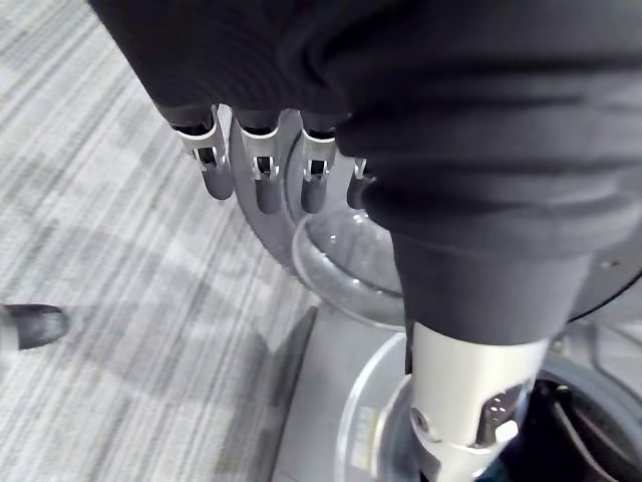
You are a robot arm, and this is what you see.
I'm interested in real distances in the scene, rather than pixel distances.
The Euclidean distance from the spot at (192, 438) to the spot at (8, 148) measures 23 inches.
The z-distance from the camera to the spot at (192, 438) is 22 inches.
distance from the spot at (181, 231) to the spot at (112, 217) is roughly 5 inches
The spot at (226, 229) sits 27 inches from the camera.
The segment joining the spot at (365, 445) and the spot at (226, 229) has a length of 20 inches.
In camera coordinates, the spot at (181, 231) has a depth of 25 inches.
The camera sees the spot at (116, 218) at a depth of 22 inches.
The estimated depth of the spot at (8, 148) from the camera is 19 inches.
